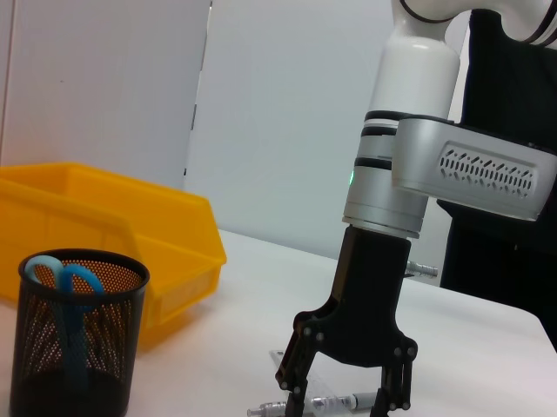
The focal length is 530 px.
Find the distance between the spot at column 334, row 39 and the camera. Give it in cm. approximately 81.7 centimetres
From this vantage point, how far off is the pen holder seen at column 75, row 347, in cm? approximately 32.7 centimetres
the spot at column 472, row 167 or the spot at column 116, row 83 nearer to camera the spot at column 472, row 167
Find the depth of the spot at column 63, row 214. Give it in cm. approximately 46.1 centimetres
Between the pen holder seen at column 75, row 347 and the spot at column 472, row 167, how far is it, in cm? approximately 26.0 centimetres
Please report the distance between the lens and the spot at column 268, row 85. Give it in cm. approximately 85.0 centimetres
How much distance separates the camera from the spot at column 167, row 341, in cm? approximately 49.1 centimetres
